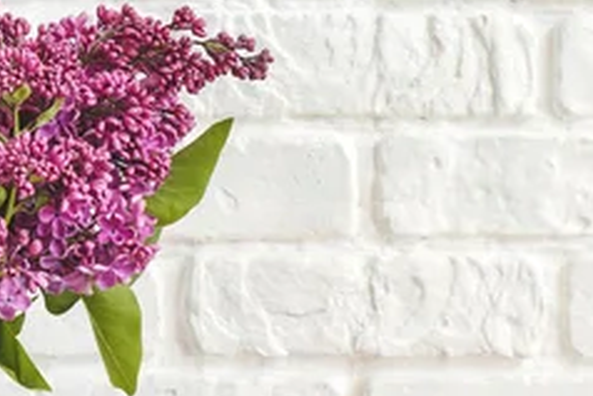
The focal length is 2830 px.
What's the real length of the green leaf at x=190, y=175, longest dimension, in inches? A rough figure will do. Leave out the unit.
3
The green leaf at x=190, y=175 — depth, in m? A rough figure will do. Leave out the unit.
1.55
